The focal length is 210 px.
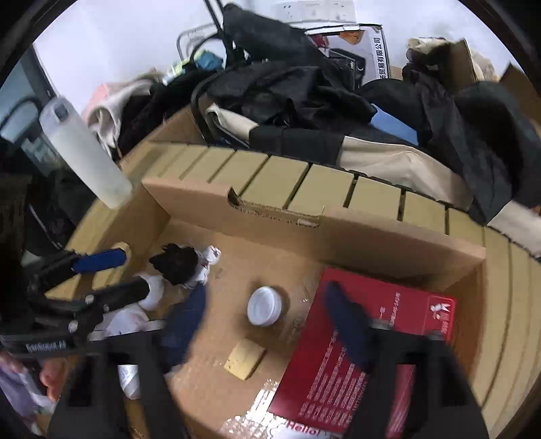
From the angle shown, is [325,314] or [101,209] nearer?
[325,314]

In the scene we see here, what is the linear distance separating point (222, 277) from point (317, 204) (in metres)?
0.116

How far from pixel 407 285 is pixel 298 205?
0.131 metres

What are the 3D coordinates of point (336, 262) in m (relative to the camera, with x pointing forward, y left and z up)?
(0.162, -0.056, -0.027)

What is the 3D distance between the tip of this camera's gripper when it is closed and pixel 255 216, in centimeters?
5.3

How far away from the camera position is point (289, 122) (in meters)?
0.300

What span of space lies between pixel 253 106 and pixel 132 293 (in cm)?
36.0

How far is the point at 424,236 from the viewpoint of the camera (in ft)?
0.327

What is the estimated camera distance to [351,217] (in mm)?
116

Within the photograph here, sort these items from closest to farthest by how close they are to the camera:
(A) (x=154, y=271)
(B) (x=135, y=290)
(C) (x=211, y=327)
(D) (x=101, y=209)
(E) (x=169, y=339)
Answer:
(E) (x=169, y=339) → (B) (x=135, y=290) → (C) (x=211, y=327) → (A) (x=154, y=271) → (D) (x=101, y=209)

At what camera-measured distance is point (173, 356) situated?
6.6cm

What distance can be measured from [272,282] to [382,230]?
0.321ft

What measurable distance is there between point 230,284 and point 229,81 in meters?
0.361

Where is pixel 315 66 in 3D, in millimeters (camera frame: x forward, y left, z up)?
(248, -76, 257)

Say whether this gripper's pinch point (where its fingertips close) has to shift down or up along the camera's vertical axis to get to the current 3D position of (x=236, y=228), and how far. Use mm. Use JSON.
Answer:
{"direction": "up", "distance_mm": 37}

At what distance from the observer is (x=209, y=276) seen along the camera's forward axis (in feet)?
0.608

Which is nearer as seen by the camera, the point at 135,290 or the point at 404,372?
the point at 404,372

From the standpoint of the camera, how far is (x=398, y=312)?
10.1 centimetres

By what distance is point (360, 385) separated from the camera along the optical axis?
8.4 centimetres

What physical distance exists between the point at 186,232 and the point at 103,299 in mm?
129

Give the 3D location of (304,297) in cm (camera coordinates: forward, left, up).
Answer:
(15.6, -3.0, -5.3)

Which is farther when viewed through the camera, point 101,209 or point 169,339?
point 101,209

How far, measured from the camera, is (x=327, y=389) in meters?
0.088

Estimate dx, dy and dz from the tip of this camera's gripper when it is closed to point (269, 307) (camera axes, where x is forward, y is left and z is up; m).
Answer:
(0.020, -0.001, -0.022)

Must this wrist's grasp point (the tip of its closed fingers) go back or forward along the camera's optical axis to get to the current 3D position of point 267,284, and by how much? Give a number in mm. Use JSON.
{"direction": "forward", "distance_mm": 40}

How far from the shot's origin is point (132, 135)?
404mm

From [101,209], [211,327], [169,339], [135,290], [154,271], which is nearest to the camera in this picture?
[169,339]
